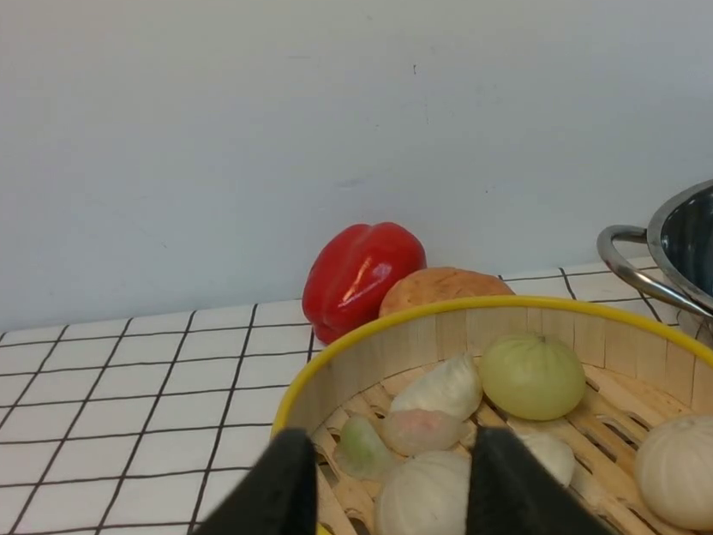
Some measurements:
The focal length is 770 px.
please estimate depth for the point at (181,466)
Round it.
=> 17 inches from the camera.
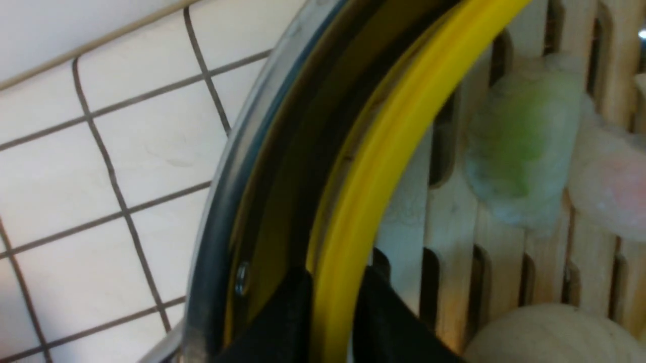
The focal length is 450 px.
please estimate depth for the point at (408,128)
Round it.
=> 3 inches from the camera.
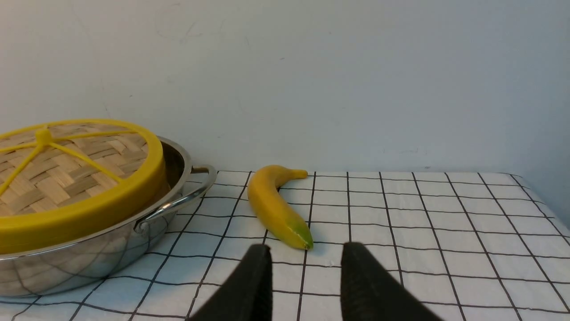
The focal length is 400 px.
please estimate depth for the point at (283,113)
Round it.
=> 23 inches from the camera.
